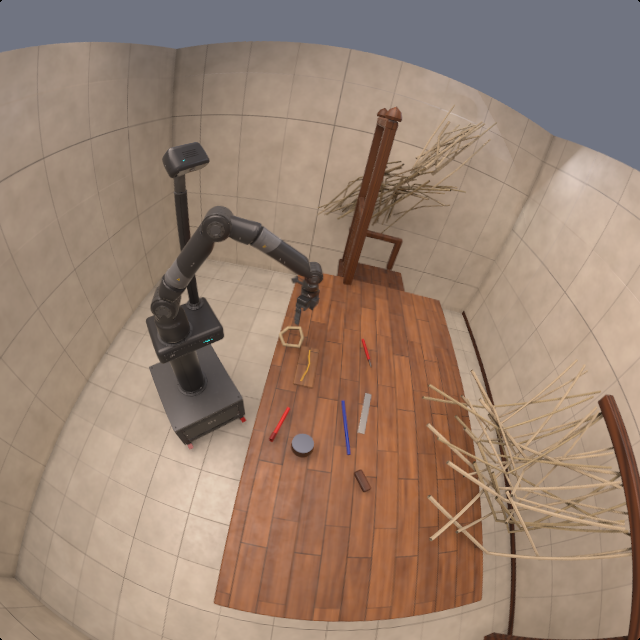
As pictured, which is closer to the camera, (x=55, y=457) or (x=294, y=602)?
(x=294, y=602)

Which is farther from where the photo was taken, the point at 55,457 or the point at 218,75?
the point at 218,75

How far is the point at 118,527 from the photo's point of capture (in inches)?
38.09

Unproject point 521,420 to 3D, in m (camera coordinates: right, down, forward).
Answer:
(1.604, 0.800, 1.643)

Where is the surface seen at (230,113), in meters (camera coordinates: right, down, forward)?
(-0.767, -1.770, 1.771)

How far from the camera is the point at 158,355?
103.1cm

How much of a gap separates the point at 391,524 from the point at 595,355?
1601mm

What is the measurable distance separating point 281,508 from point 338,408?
0.475 metres

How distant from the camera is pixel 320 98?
165.7 centimetres

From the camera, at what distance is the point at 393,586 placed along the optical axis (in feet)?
1.939

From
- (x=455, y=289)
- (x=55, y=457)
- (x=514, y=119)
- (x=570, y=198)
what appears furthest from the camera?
(x=455, y=289)

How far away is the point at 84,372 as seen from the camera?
1530 mm

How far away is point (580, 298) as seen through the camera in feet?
4.161

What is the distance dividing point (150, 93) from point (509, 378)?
386.7 centimetres

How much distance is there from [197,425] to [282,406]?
70.0cm

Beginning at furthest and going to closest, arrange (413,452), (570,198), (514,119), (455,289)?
1. (455,289)
2. (514,119)
3. (570,198)
4. (413,452)

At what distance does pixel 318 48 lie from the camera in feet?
4.404

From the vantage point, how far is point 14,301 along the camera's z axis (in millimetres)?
813

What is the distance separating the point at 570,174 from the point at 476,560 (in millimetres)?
2631

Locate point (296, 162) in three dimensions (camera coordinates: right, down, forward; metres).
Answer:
(-0.203, -1.362, 2.074)

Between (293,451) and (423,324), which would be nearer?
(293,451)

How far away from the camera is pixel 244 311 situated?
7.925 ft

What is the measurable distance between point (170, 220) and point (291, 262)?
7.397 feet
